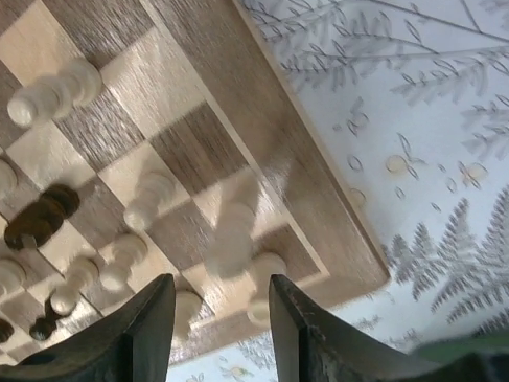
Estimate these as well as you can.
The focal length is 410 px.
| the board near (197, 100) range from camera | 15 cm |
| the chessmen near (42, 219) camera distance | 16 cm |
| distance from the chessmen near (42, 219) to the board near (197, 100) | 8 cm |
